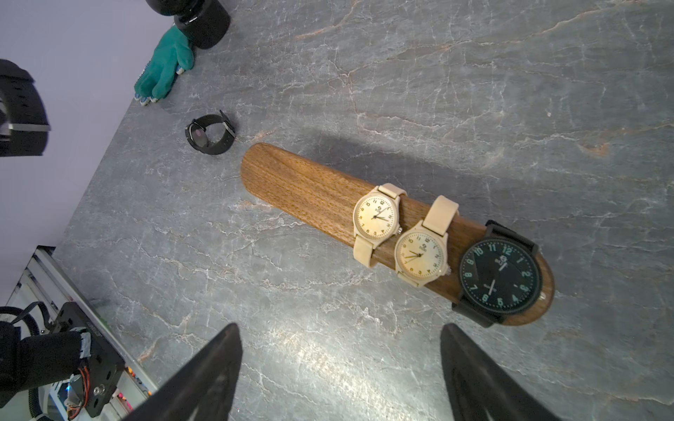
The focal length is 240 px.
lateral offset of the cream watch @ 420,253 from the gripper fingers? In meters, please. right: 0.050m
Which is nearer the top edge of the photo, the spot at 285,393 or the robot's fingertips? the robot's fingertips
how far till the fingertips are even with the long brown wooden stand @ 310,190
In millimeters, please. 117mm
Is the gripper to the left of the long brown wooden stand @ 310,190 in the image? no
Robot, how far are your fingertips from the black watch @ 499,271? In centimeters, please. 9.7cm
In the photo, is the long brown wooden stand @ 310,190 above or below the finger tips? above
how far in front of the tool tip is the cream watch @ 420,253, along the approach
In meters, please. 0.058m
